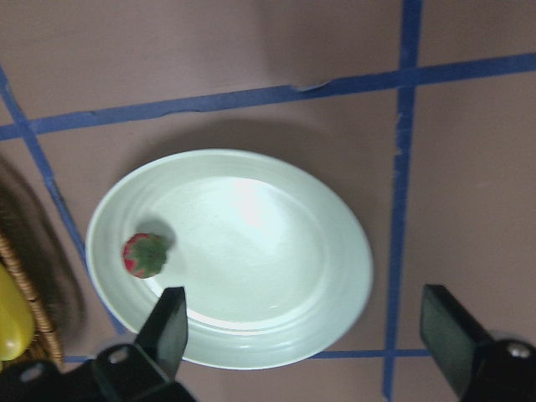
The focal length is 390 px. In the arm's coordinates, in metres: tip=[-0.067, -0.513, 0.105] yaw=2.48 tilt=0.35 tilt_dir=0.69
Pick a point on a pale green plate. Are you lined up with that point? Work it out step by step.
Pale green plate: pixel (269, 243)
Spot straight below the gripper: (308, 186)
Error right in the image ≈ -0.026 m
Error up in the image ≈ -0.053 m
Image right, in the arm's axes = (cos(yaw), sin(yaw)) = (cos(2.48), sin(2.48)) = (-0.789, 0.614)
Image up, in the arm's axes = (-sin(yaw), cos(yaw)) = (-0.614, -0.789)
Move = error right · image right + error up · image up = -0.026 · (-0.789, 0.614) + (-0.053) · (-0.614, -0.789) = (0.053, 0.026) m
New position = tip + move = (-0.067, -0.513) + (0.053, 0.026) = (-0.014, -0.487) m
Distance to move = √(0.053² + 0.026²) = 0.059 m
Lined up (within 0.02 m)? 0.059 ≥ 0.02, so no
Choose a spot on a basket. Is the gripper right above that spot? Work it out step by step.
Basket: pixel (38, 311)
Spot straight below the gripper: (308, 186)
Error right in the image ≈ -0.193 m
Error up in the image ≈ -0.099 m
Image right, in the arm's axes = (cos(yaw), sin(yaw)) = (cos(2.48), sin(2.48)) = (-0.789, 0.614)
Image up, in the arm's axes = (-sin(yaw), cos(yaw)) = (-0.614, -0.789)
Move = error right · image right + error up · image up = -0.193 · (-0.789, 0.614) + (-0.099) · (-0.614, -0.789) = (0.213, -0.040) m
New position = tip + move = (-0.067, -0.513) + (0.213, -0.040) = (0.146, -0.553) m
Distance to move = √(0.213² + (-0.040)²) = 0.217 m
Lined up (within 0.02 m)? 0.217 ≥ 0.02, so no
